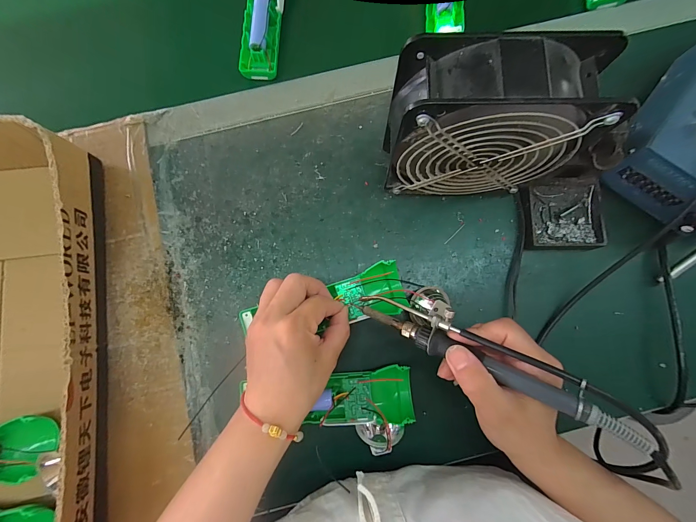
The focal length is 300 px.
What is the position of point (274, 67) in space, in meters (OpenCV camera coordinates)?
(-0.081, -0.214, 0.337)

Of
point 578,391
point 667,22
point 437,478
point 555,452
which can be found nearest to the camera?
point 578,391

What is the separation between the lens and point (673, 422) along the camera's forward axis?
2.908 ft

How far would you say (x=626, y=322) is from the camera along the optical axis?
13.13 inches

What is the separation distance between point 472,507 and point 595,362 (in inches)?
10.82

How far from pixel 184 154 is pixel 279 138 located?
106mm

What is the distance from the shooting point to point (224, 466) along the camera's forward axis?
207 millimetres

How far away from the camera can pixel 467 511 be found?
205 mm

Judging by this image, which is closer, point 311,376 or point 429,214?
point 311,376

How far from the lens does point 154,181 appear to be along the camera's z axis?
1.073ft

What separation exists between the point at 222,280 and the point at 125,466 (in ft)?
0.631

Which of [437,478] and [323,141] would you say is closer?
[437,478]

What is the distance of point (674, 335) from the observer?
0.287 m

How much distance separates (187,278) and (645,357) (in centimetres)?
48.3

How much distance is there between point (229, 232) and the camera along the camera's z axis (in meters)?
0.326

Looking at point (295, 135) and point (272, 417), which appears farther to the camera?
point (295, 135)

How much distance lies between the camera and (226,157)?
33.5 centimetres

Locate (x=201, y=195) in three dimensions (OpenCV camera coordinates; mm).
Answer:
(-159, -72, 331)

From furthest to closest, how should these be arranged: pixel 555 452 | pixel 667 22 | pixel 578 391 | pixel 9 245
pixel 9 245 → pixel 667 22 → pixel 555 452 → pixel 578 391

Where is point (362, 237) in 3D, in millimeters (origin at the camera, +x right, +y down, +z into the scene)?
(16, -25, 325)

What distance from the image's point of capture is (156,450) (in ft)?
0.949

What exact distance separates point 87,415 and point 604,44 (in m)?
0.467

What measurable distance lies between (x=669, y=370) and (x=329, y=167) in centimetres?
38.8
